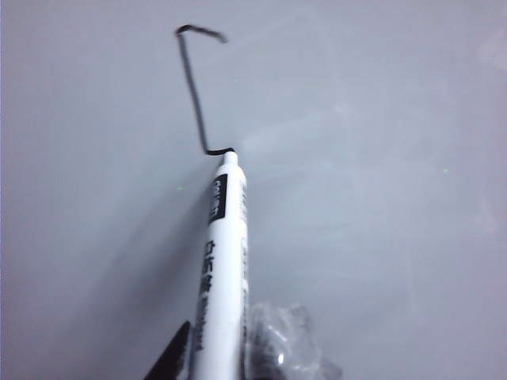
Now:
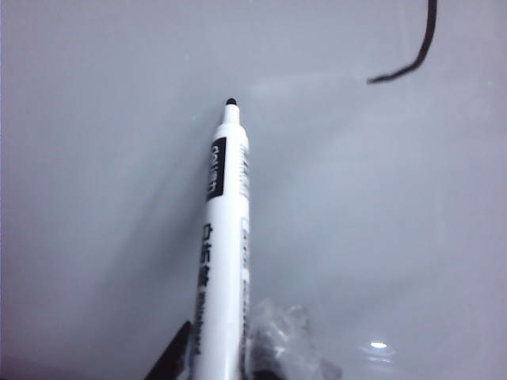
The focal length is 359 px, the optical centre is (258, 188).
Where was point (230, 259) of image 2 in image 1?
moved
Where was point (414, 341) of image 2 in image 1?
out of view
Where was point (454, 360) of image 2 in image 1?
out of view
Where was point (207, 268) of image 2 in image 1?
on the gripper
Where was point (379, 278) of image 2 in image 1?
out of view
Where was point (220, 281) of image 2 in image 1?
moved
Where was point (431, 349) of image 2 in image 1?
out of view
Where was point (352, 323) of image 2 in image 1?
out of view
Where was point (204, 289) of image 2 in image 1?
on the gripper
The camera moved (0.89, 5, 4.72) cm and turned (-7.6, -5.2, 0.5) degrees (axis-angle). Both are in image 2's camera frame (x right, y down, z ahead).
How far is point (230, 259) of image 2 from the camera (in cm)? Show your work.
In image 1: it moved, so can't triangulate
Estimated depth ~ 10.6 cm
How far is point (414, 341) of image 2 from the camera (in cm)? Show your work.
In image 1: out of view, so can't triangulate
Estimated depth ~ 22.0 cm
